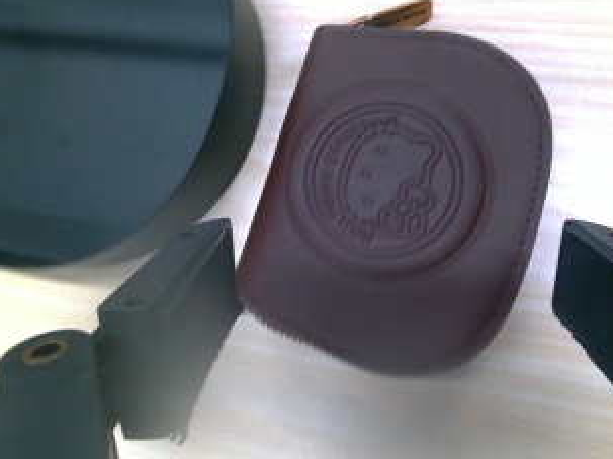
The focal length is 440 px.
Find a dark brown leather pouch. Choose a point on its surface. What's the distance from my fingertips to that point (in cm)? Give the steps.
Where the fingertips would meet: at (390, 241), depth ≈ 11.2 cm
Dark brown leather pouch: at (387, 251), depth ≈ 13.1 cm
Forward = object depth - fingertip depth = 13.1 - 11.2 = 1.9 cm
Right of the fingertips ≈ 0.1 cm
Down from the fingertips ≈ 0.4 cm
Distance = sqrt(forward^2 + right^2 + down^2) = sqrt(1.9^2 + 0.1^2 + 0.4^2) = 1.9 cm
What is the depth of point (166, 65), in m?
0.175
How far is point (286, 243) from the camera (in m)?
0.136
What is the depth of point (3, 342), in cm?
18.0
